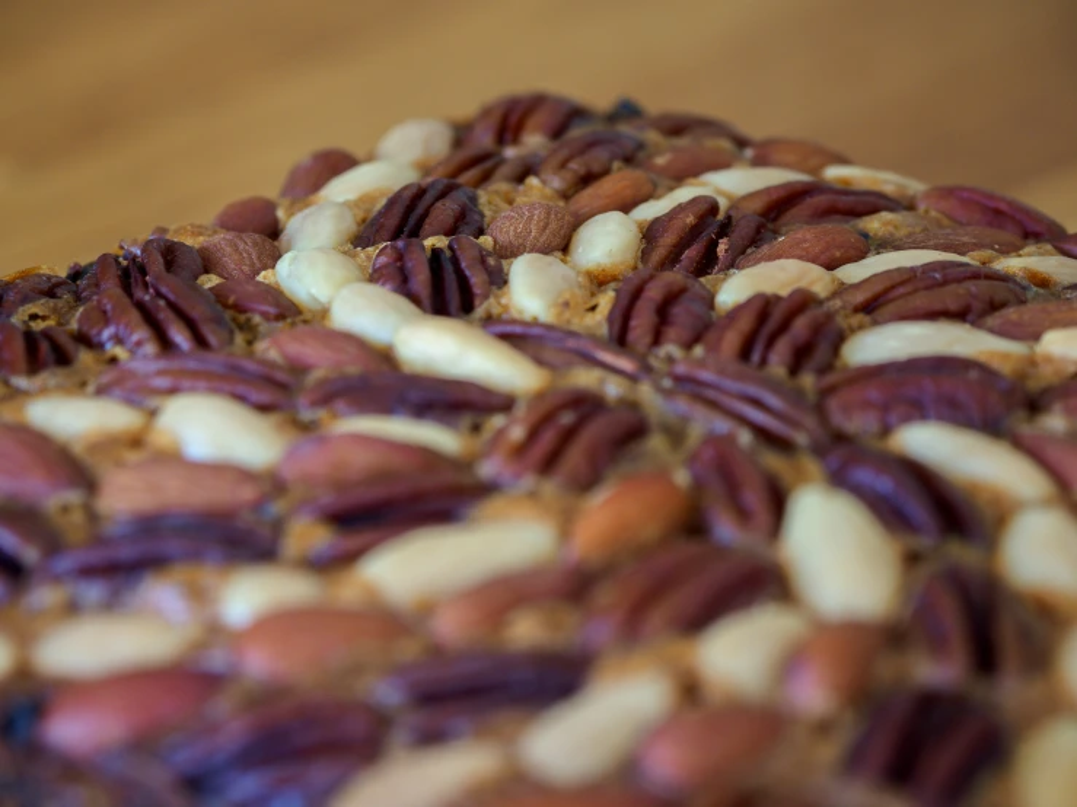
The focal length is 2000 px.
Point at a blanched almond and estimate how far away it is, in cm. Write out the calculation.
Pixel: (455, 558)
Opposite edges: (363, 577), (557, 536)
Size in the image = √((557 − 363)² + (577 − 536)²) = 198 px
Physical size ≈ 2.5 cm
Depth = focal length × physical size / size in the image = 2000 × 2.5 / 198 = 25.3 cm
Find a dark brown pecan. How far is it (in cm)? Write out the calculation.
Pixel: (474, 689)
Opposite edges: (376, 704), (586, 667)
Size in the image = √((586 − 376)² + (704 − 667)²) = 213 px
Physical size ≈ 2.5 cm
Depth = focal length × physical size / size in the image = 2000 × 2.5 / 213 = 23.5 cm
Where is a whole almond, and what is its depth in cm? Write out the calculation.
Pixel: (121, 708)
Opposite edges: (38, 731), (220, 680)
Size in the image = √((220 − 38)² + (731 − 680)²) = 189 px
Physical size ≈ 2.2 cm
Depth = focal length × physical size / size in the image = 2000 × 2.2 / 189 = 23.3 cm
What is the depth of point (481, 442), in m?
0.273
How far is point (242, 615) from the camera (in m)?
0.244
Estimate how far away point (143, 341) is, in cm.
29.9
